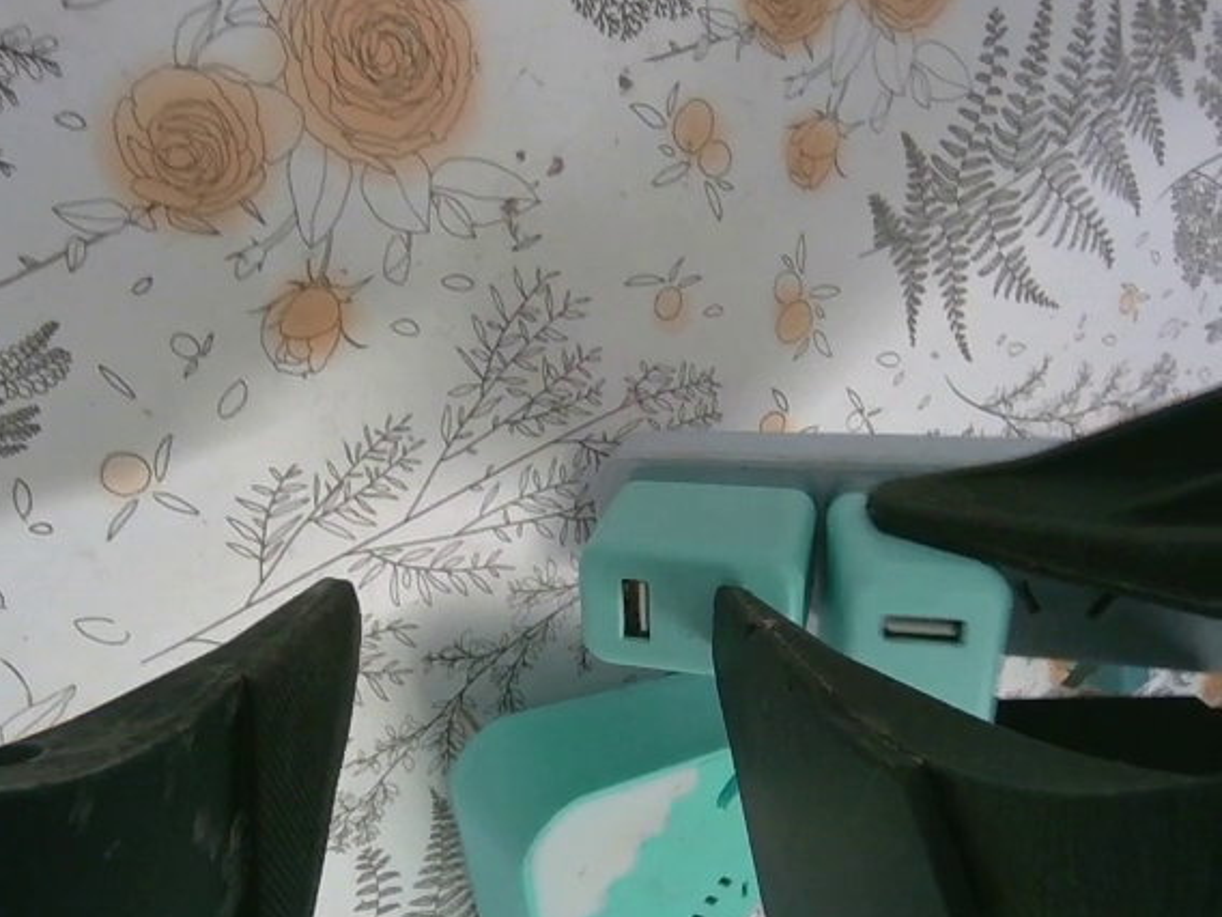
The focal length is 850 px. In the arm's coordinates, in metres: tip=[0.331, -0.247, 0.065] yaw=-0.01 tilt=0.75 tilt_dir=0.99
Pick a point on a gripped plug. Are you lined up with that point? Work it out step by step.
Gripped plug: at (919, 601)
Where the gripper would land if lowered straight down: (423, 516)
Error right in the picture ≈ 0.050 m
Error up in the picture ≈ 0.005 m (measured parallel to the ground, though from here the point appears below the landing spot)
Picture right, in the arm's axes = (cos(yaw), sin(yaw)) = (cos(-0.01), sin(-0.01)) = (1.000, -0.010)
Picture up, in the arm's axes = (-sin(yaw), cos(yaw)) = (0.010, 1.000)
Move = error right · picture right + error up · picture up = 0.050 · (1.000, -0.010) + 0.005 · (0.010, 1.000) = (0.050, 0.005) m
Target = tip + move = (0.331, -0.247) + (0.050, 0.005) = (0.381, -0.242) m
Distance to move = √(0.050² + 0.005²) = 0.050 m
Lined up (within 0.02 m)? 0.050 ≥ 0.02, so no
